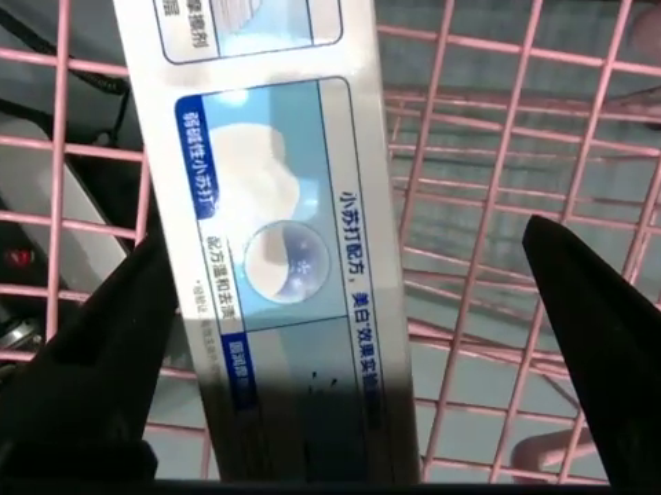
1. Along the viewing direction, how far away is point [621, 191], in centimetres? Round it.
Its depth is about 73 cm.
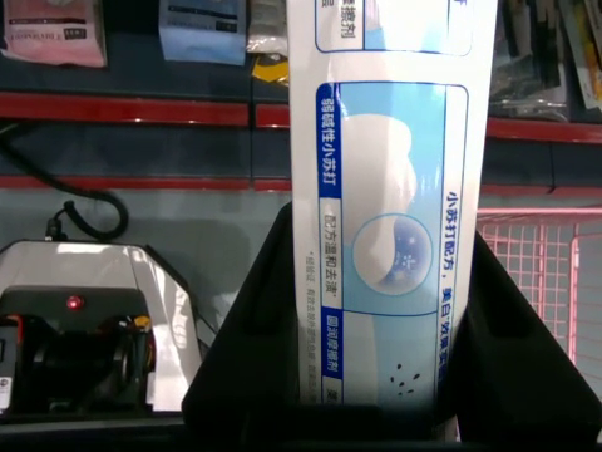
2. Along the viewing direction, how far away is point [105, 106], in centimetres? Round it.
Its depth is about 63 cm.
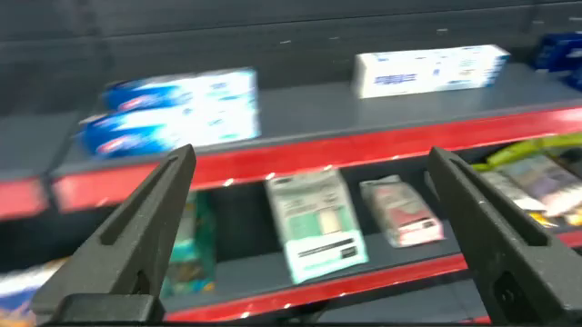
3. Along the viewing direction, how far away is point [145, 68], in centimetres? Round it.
Its depth is about 54 cm.
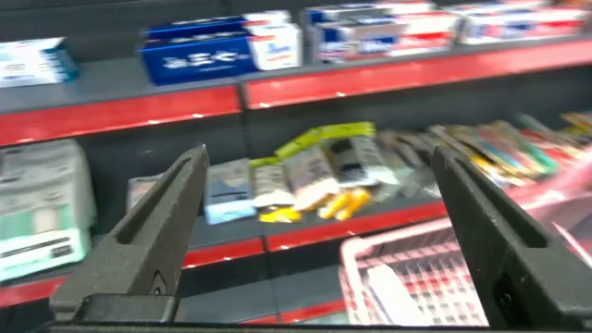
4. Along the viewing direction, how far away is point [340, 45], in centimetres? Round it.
Its depth is about 47 cm.
